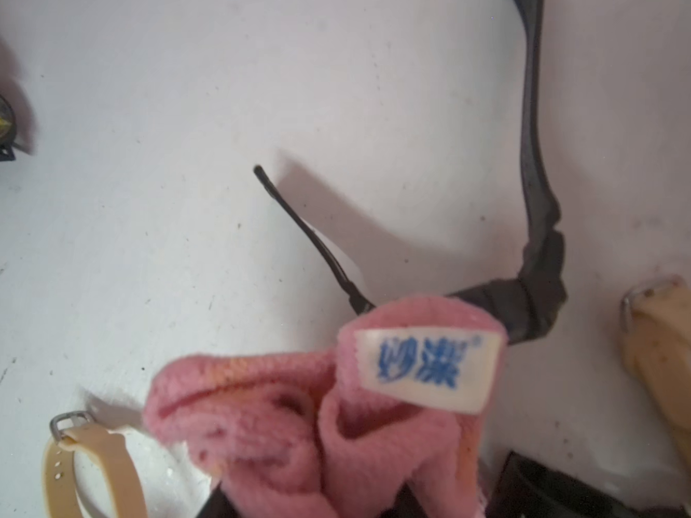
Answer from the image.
**Viewing the camera frame correctly, on which side of the gripper is the metal buckle at x=650, y=288, right or left?
Options: left | right**
right

**Tapping the metal buckle at x=650, y=288 on its left edge sends it which way, away from the centre or toward the centre of the image?
Options: away from the centre | toward the centre**
away from the centre

